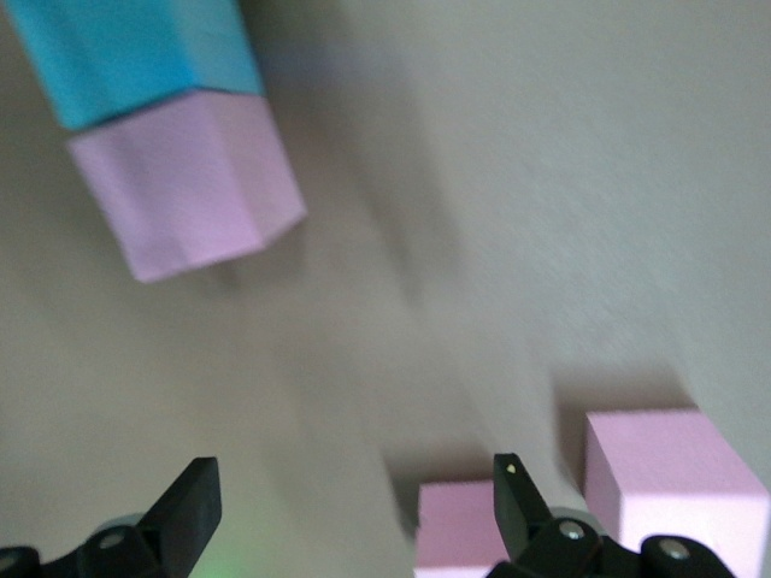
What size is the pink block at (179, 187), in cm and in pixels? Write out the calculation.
Real span ≈ 8.1 cm
Edges: (106, 216), (282, 149)
Apparent span = √((282 − 106)² + (216 − 149)²) = 188 px
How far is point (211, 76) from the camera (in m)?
0.169
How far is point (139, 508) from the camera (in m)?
0.329
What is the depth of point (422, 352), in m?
0.257
